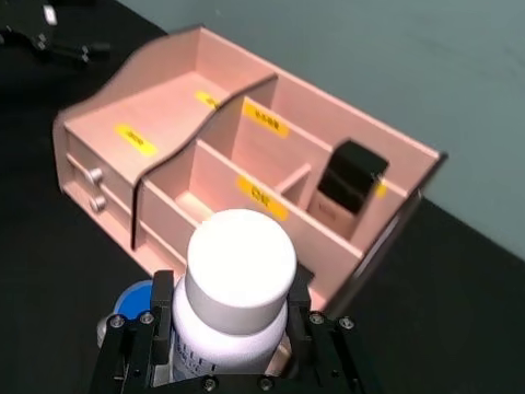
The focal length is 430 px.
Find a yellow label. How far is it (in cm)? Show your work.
Pixel: (248, 188)
Opposite edges: (237, 179), (287, 217)
Span in pixels = √((287 − 237)² + (217 − 179)²) = 63 px
Real span ≈ 4.9 cm
Depth = focal length × real span ÷ span in pixels = 430 × 4.9 ÷ 63 = 33.4 cm
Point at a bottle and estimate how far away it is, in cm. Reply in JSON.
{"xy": [229, 301], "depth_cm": 12.4}
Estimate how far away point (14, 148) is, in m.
0.48
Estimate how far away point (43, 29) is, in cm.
42.6
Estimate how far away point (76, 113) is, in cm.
39.7
